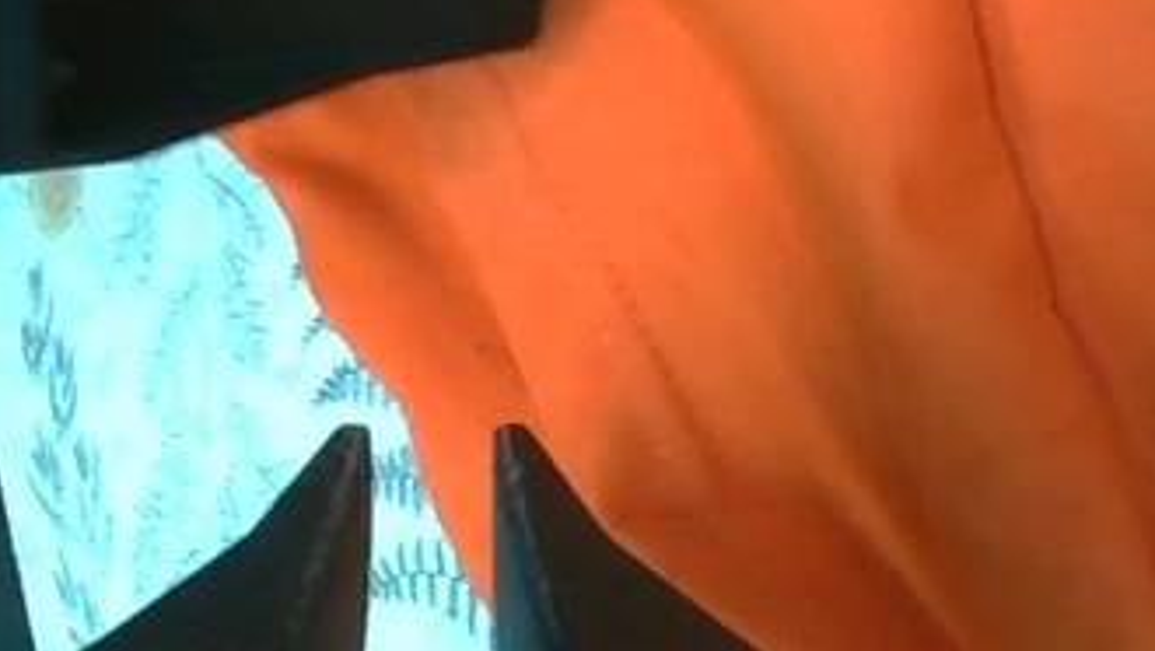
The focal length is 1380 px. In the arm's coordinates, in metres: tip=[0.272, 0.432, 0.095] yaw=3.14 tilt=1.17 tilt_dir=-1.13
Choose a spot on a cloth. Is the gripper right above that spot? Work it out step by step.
Cloth: at (995, 225)
Spot straight below the gripper: (732, 449)
Offset right in the image ~ 0.037 m
Offset up in the image ~ 0.028 m
Image right, in the arm's axes = (cos(yaw), sin(yaw)) = (cos(3.14), sin(3.14)) = (-1.000, 0.002)
Image up, in the arm's axes = (-sin(yaw), cos(yaw)) = (-0.002, -1.000)
Move = offset right * image right + offset up * image up = 0.037 * (-1.000, 0.002) + 0.028 * (-0.002, -1.000) = (-0.037, -0.028) m
Goal = tip + move = (0.272, 0.432) + (-0.037, -0.028) = (0.235, 0.404) m
Length of the move = sqrt((-0.037)**2 + (-0.028)**2) = 0.046 m
Lined up (within 0.02 m)? 0.046 >= 0.02, so no
